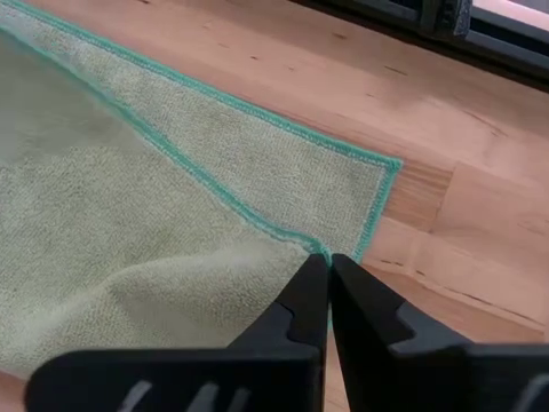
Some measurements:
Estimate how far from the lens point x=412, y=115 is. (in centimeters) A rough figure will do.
21

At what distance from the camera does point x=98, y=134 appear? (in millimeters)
227

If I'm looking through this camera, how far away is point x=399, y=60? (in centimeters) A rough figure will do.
21

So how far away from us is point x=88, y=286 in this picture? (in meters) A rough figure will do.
0.22

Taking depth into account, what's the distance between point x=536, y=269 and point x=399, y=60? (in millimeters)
139

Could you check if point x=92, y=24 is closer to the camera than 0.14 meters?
no

